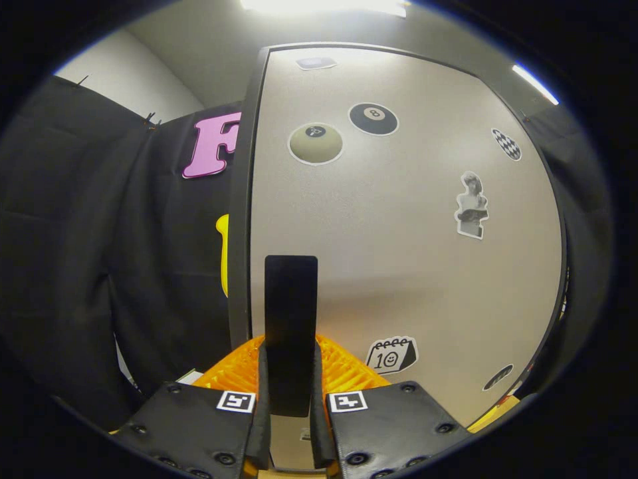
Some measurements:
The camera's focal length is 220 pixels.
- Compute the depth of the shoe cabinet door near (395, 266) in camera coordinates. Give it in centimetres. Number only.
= 13.9
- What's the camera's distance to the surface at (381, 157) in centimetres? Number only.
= 15.1
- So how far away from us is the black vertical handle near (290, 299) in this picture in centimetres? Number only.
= 10.9
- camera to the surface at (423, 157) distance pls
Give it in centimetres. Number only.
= 15.0
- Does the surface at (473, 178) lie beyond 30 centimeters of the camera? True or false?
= false
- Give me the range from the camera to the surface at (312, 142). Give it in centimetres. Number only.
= 15.4
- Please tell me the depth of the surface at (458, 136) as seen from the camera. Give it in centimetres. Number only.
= 15.1
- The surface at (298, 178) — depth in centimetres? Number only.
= 15.1
